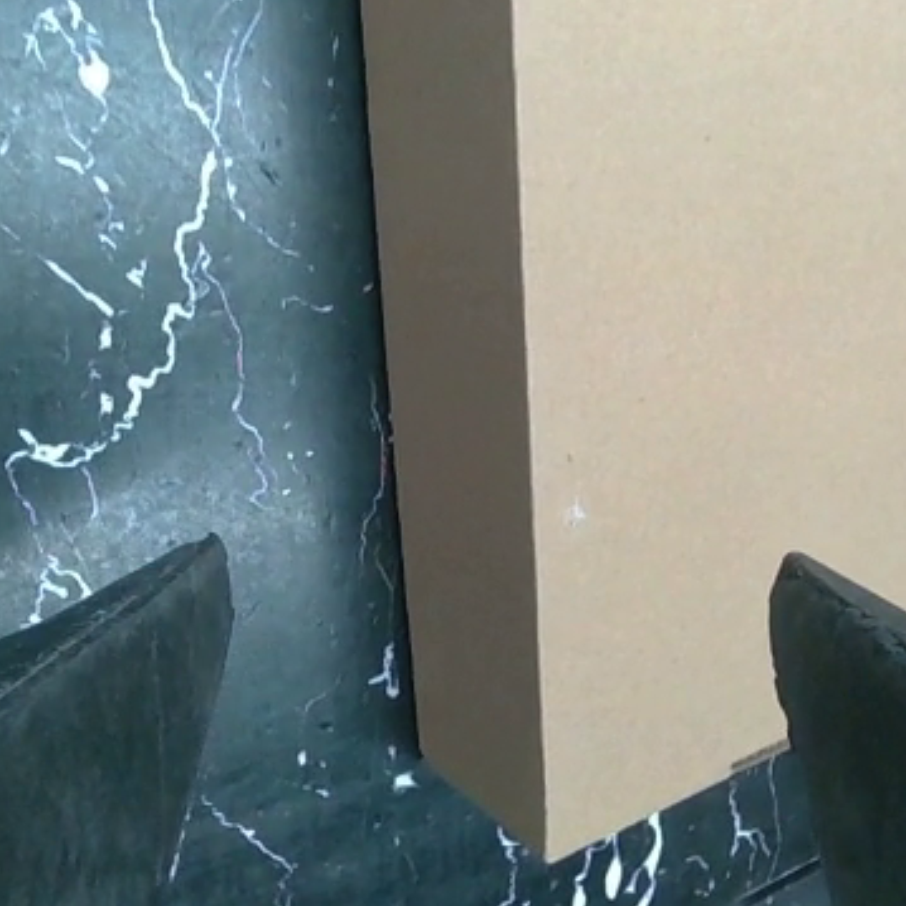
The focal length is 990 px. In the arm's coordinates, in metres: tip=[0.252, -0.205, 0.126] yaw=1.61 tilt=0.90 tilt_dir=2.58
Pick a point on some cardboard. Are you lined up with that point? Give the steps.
Cardboard: pixel (695, 82)
Going straight down, the gripper lands at: (234, 463)
Offset right in the image ≈ 0.082 m
Offset up in the image ≈ 0.087 m
Image right, in the arm's axes = (cos(yaw), sin(yaw)) = (cos(1.61), sin(1.61)) = (-0.039, 0.999)
Image up, in the arm's axes = (-sin(yaw), cos(yaw)) = (-0.999, -0.039)
Move = offset right × image right + offset up × image up = 0.082 × (-0.039, 0.999) + 0.087 × (-0.999, -0.039) = (-0.090, 0.079) m
New position = tip + move = (0.252, -0.205) + (-0.090, 0.079) = (0.162, -0.126) m
Length of the move = √((-0.090)² + 0.079²) = 0.120 m
Lined up (within 0.02 m)? 0.120 ≥ 0.02, so no
